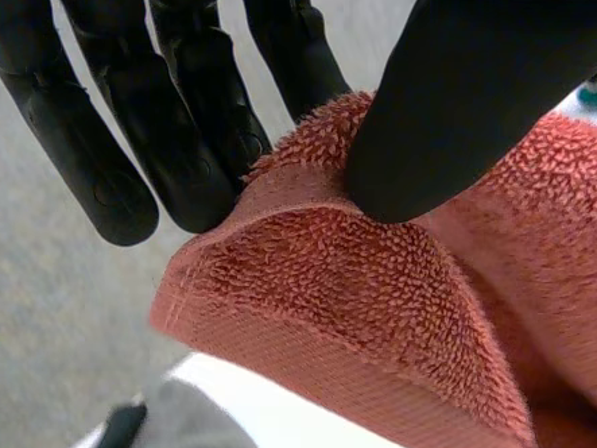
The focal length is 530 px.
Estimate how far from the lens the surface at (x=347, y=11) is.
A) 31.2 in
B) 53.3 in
A
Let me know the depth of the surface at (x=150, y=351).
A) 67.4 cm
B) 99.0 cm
A
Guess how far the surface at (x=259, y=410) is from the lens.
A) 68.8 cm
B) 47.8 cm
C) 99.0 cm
B
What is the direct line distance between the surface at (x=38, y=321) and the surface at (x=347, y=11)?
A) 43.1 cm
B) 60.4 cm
B
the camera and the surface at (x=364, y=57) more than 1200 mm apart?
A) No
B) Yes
A
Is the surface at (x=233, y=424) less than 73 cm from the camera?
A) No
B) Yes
B
